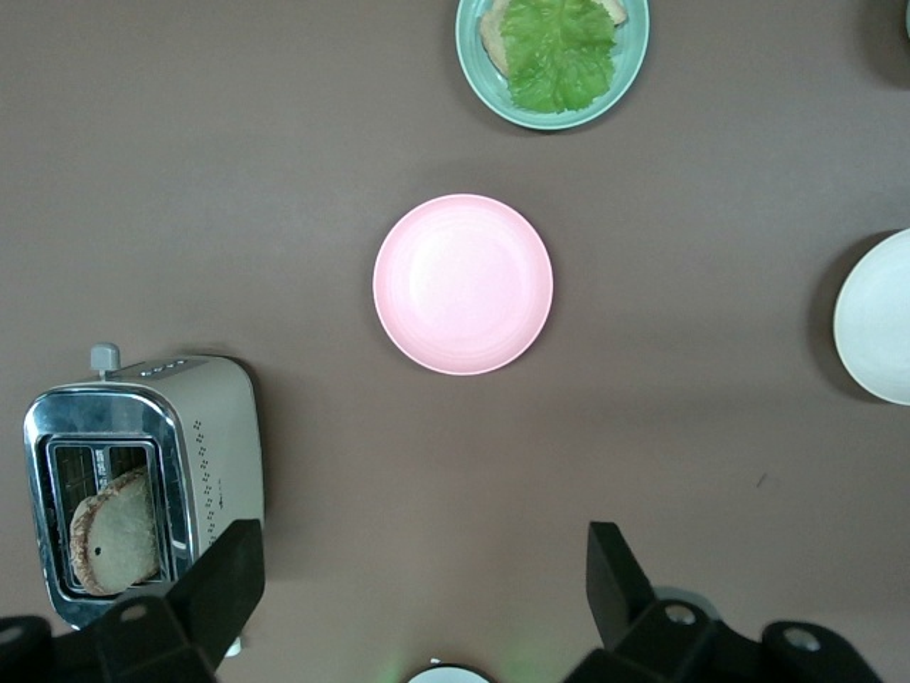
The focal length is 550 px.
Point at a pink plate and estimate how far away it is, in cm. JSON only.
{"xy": [462, 276], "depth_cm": 63.0}
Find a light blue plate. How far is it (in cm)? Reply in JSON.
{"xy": [491, 86], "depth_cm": 58.8}
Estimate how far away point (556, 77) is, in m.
0.576
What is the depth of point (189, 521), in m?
0.503
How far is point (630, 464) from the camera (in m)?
0.660
